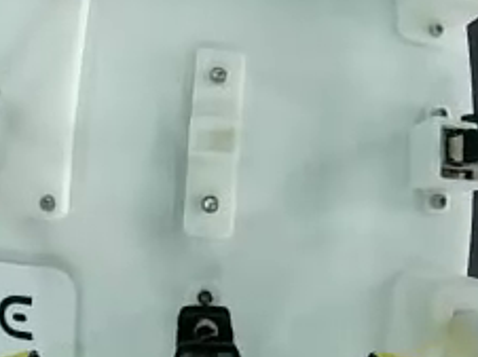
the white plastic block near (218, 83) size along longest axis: 5.9 cm
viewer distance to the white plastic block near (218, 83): 13.7 cm
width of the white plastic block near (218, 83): 1.5 cm
